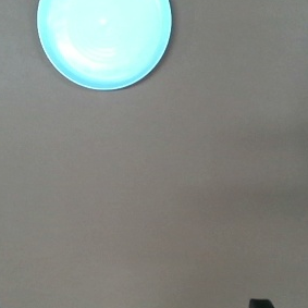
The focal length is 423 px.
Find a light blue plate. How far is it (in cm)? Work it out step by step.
Pixel: (105, 20)
Opposite edges: (37, 20), (171, 20)
Size in the image = 171 − 37 = 134 px
True size ≈ 18.5 cm
Distance = focal length × true size / size in the image = 423 × 18.5 / 134 = 58.4 cm
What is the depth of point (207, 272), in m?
0.658
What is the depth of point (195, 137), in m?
0.621
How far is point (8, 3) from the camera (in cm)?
59.6
